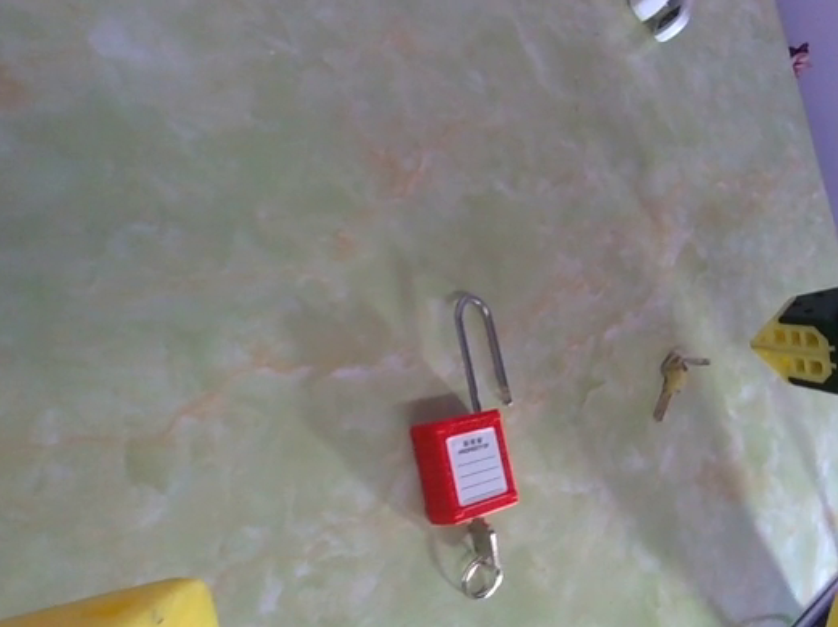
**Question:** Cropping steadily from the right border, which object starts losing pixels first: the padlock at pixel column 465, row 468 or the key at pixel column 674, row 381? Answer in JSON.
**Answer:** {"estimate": "the key"}

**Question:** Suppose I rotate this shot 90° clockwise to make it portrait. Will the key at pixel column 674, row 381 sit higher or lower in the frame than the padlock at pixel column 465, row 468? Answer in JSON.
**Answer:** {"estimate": "lower"}

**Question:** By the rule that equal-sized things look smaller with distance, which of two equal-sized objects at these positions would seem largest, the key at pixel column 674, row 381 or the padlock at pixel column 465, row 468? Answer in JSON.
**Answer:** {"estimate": "the padlock"}

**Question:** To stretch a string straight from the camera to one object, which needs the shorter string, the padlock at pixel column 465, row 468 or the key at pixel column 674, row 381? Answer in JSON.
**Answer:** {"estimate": "the padlock"}

